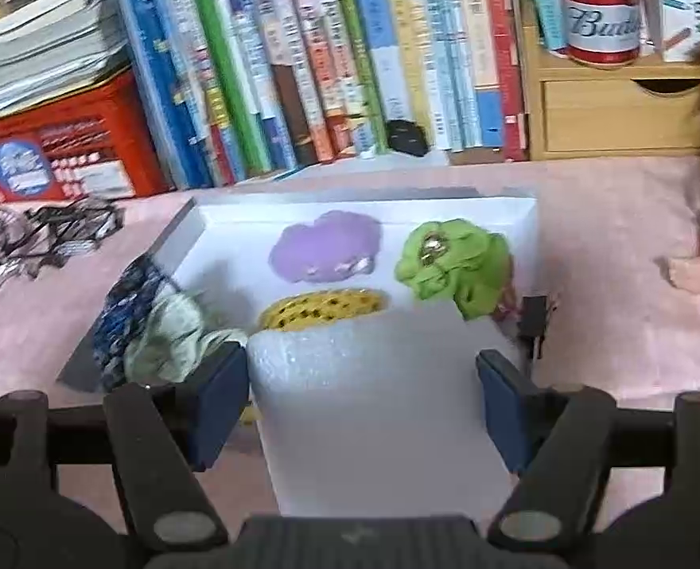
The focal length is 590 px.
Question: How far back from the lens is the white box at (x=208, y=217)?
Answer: 52.7cm

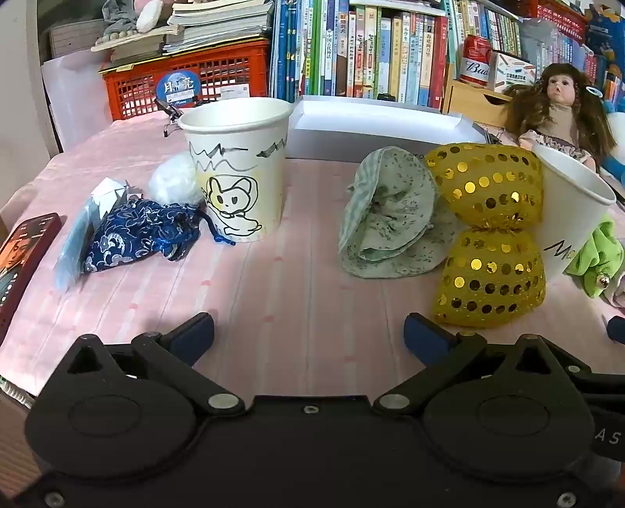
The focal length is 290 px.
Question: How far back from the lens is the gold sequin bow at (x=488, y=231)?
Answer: 14.3cm

